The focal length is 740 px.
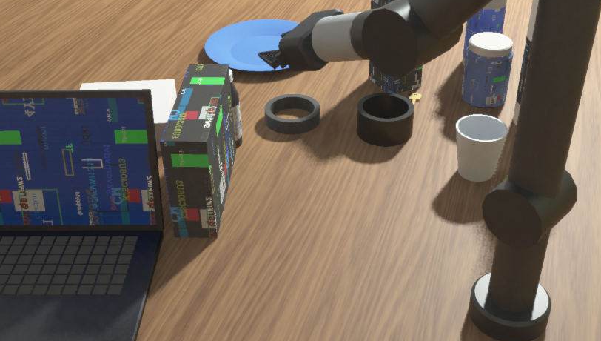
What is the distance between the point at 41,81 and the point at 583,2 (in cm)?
107.2

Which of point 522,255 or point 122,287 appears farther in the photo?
point 122,287

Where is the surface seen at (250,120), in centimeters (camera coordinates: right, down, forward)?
(-8.7, -8.7, 128.2)

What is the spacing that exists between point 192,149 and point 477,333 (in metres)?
0.416

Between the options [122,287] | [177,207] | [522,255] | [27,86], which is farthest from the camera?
[27,86]

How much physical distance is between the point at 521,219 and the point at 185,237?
0.472 meters

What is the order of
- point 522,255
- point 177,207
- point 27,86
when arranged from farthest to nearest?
point 27,86 → point 177,207 → point 522,255

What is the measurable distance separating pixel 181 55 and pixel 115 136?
1.805ft

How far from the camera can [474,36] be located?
1.273 m

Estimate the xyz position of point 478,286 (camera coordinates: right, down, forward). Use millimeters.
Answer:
(214, 139, 890)

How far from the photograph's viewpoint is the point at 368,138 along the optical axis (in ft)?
3.965

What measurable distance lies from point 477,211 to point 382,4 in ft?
1.383

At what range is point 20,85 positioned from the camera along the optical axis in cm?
140.4

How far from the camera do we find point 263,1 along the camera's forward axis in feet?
5.616

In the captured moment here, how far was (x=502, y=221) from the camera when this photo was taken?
2.575ft

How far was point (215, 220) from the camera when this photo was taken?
101.2 cm

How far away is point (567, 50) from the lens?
0.664 metres

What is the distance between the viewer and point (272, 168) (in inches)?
45.76

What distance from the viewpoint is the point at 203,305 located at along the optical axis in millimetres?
923

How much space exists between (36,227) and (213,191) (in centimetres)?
25.8

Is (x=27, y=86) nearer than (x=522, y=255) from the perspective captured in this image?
No

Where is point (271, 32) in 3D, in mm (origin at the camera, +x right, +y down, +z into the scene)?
(-62, -289, 1557)
